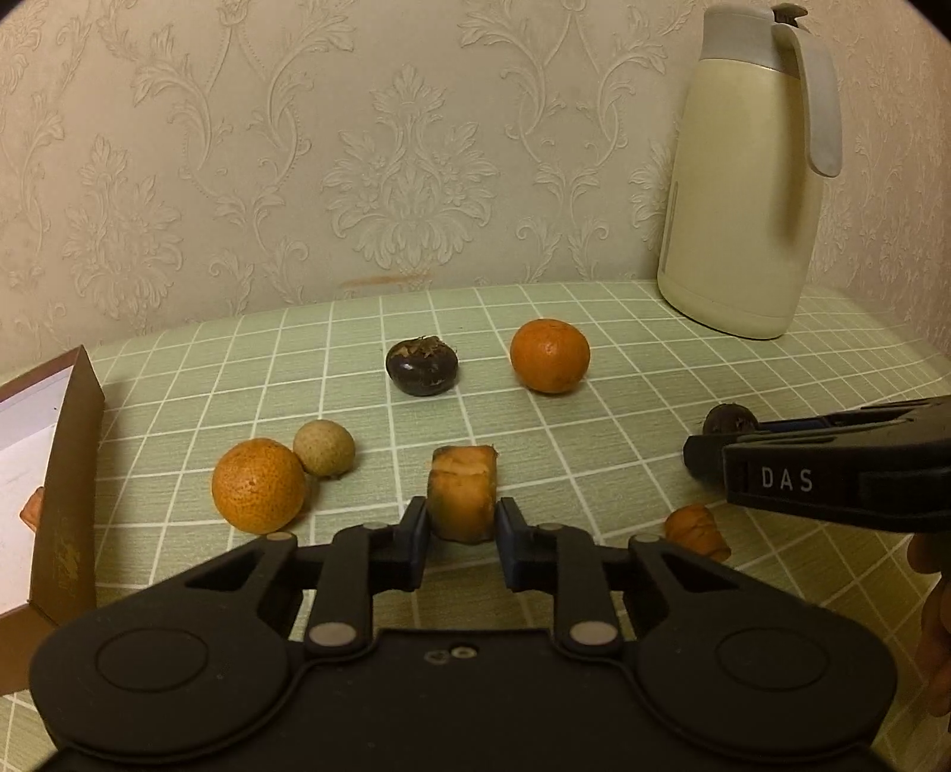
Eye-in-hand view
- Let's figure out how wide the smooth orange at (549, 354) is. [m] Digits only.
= 0.043
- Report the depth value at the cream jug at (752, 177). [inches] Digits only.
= 9.1
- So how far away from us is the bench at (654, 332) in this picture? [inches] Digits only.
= 12.0
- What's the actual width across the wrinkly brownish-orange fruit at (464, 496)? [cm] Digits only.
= 2.3
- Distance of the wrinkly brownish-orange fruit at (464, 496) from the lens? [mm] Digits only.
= 140
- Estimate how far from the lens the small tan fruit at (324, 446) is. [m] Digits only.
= 0.180
